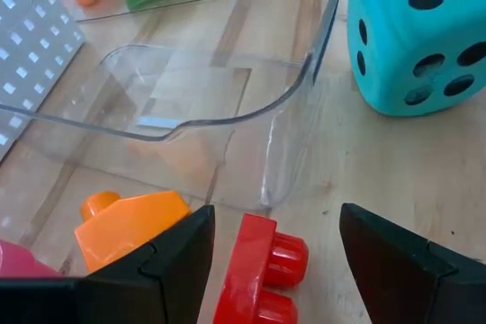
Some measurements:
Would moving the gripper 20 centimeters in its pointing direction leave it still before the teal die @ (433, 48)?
No

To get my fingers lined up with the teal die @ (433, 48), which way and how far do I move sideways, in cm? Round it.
9 centimeters to the right

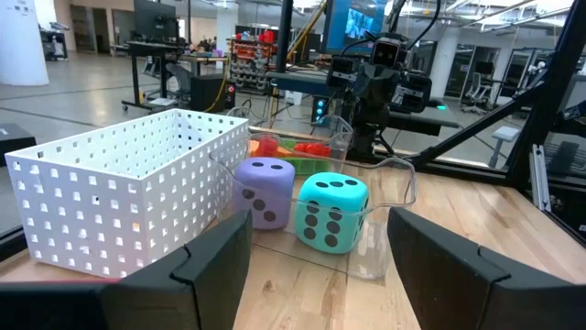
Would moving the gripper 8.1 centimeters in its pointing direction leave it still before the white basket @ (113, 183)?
Yes

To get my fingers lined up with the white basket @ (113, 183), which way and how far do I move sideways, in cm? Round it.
17 centimeters to the left

